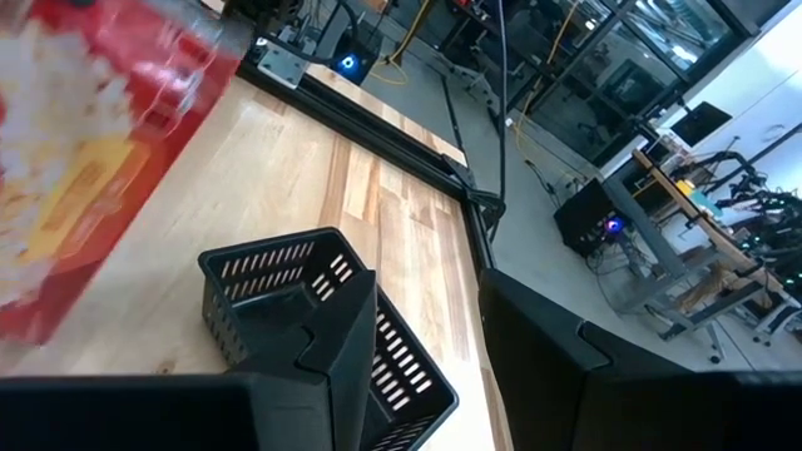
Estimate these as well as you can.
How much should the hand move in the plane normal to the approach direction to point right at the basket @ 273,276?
It's 0.101 m to the left and 0.081 m down in the gripper's frame.

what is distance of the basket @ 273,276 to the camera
About 0.291 m from the camera.

